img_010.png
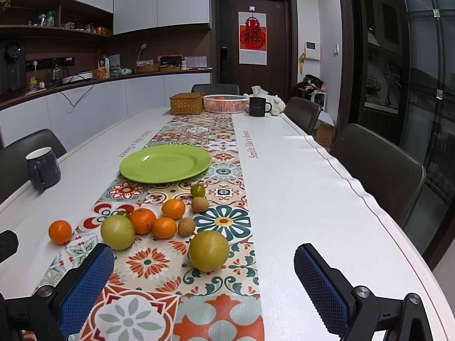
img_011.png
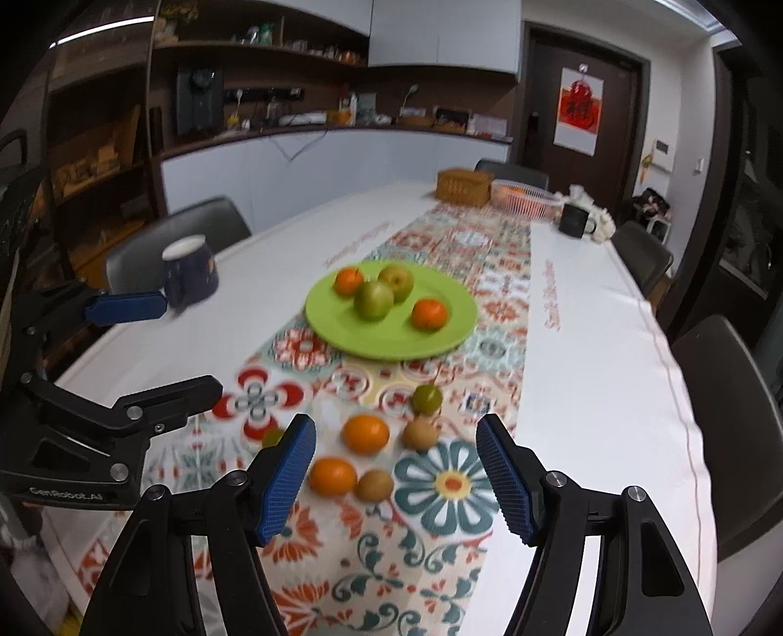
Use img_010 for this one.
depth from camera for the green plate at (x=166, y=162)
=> 21 inches
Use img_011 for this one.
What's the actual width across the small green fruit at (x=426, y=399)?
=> 1 inch
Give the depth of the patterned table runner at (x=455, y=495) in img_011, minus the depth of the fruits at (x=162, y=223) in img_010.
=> -4 inches
